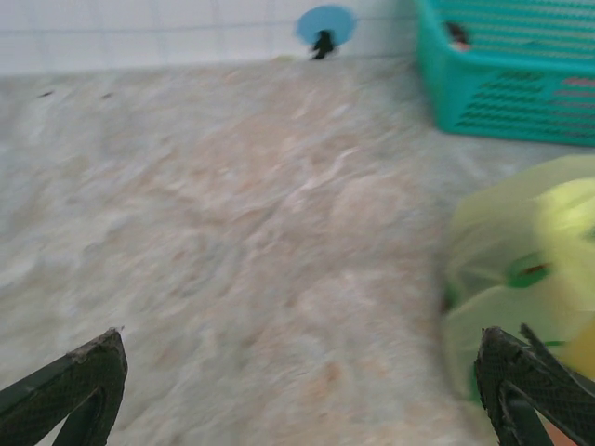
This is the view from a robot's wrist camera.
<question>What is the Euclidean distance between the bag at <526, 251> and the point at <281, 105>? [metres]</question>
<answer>~0.324 metres</answer>
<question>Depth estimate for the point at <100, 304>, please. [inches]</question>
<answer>~10.6 inches</answer>
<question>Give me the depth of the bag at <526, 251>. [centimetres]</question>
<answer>~20.7 centimetres</answer>
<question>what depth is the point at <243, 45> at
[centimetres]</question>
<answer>~52.6 centimetres</answer>
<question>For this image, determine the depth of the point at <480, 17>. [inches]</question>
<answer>~20.1 inches</answer>
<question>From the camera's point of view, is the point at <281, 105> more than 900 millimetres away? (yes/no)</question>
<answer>No</answer>
